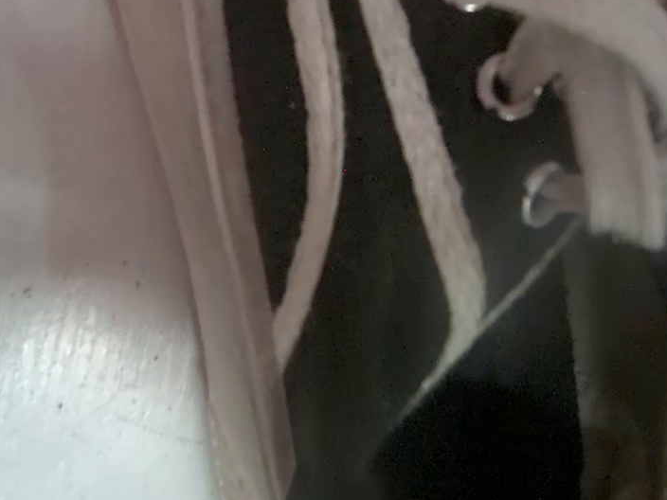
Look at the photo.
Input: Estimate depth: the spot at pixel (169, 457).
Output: Estimated at 148 millimeters.
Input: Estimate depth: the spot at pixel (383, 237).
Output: Estimated at 87 millimeters.
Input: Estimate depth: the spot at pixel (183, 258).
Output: Estimated at 134 millimeters.
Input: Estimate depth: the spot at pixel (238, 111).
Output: Estimated at 88 millimeters.
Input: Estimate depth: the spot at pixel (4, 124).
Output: Estimated at 105 millimeters.
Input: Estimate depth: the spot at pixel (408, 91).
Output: Estimated at 81 millimeters.
